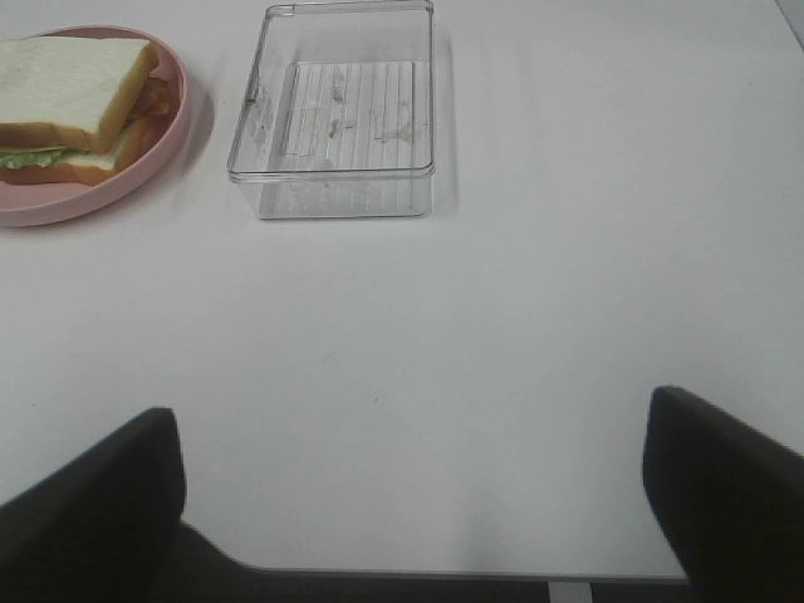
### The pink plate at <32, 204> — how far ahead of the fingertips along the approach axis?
Still 13.4 in.

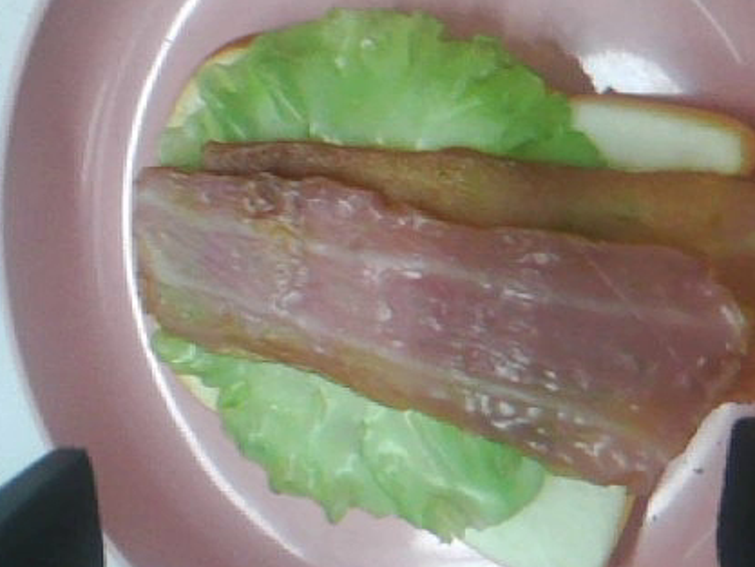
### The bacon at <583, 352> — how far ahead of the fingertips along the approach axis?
Still 2.1 in.

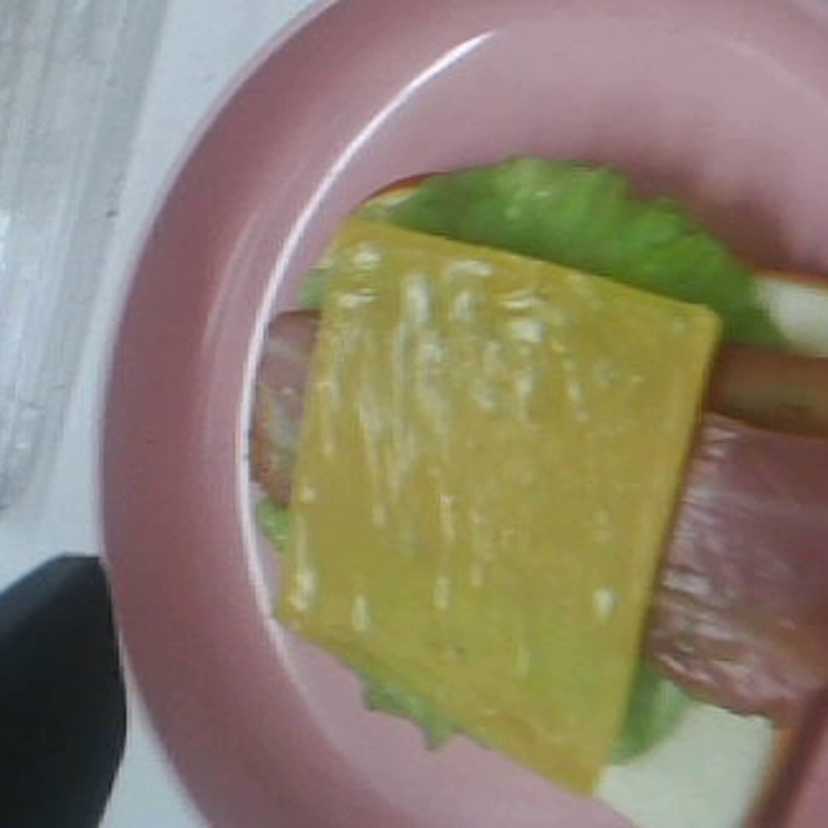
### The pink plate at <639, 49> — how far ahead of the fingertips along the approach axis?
Still 6.1 in.

